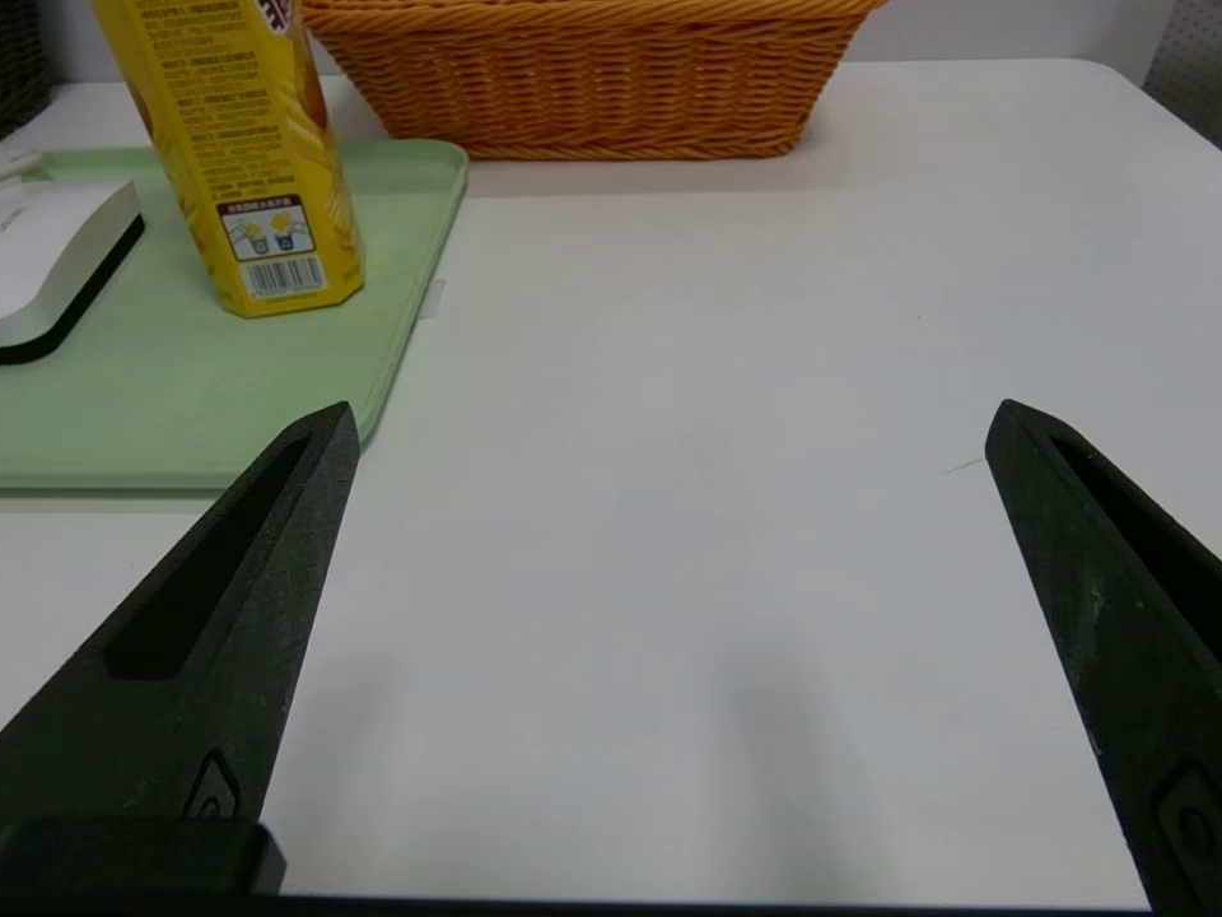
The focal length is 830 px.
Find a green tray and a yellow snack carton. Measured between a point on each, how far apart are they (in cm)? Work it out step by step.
Green tray: pixel (135, 408), depth ≈ 30.0 cm
Yellow snack carton: pixel (229, 142), depth ≈ 29.0 cm
Gap in the image plane ≈ 10.1 cm
Depth gap = 30.0 − 29.0 = 1.0 cm
Straight-line distance = √(gap in the image plane² + depth gap²) = √(10.1² + 1.0²) = 10.1 cm
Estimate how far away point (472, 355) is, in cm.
31.8
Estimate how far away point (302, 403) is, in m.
0.297
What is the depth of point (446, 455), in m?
0.276
